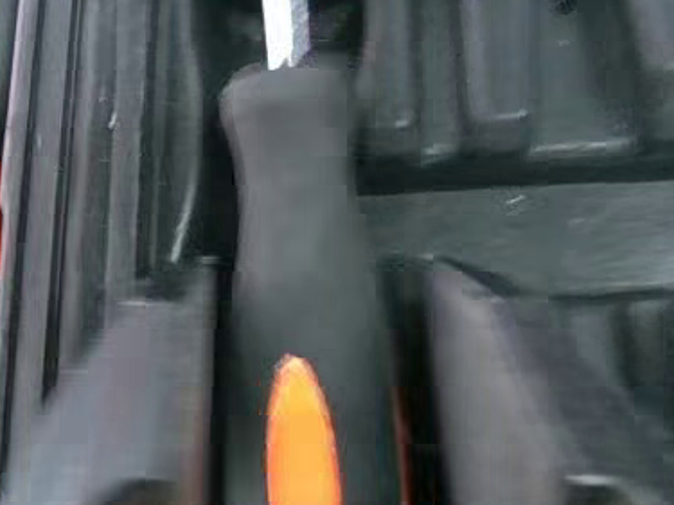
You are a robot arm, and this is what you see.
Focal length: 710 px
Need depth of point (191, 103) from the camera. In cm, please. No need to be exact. 10 cm
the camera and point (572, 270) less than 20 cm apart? yep
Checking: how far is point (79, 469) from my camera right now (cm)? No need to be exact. 6 cm
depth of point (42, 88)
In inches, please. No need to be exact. 4 in
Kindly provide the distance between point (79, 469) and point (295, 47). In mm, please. 70 mm
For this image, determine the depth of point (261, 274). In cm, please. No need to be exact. 9 cm
